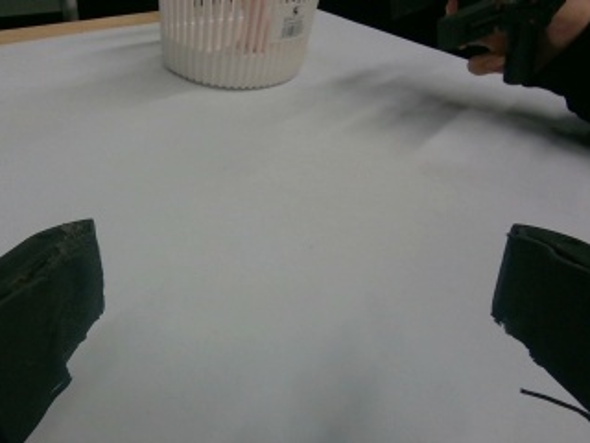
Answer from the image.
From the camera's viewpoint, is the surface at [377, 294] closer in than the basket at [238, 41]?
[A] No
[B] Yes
B
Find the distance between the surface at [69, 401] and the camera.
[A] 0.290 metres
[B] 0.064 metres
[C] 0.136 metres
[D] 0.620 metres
C
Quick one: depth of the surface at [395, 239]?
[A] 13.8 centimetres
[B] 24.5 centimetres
B
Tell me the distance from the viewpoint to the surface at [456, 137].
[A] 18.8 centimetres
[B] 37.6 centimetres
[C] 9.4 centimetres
B
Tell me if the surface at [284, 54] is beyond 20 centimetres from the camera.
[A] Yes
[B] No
A
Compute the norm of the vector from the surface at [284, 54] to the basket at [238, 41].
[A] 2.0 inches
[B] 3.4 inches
A
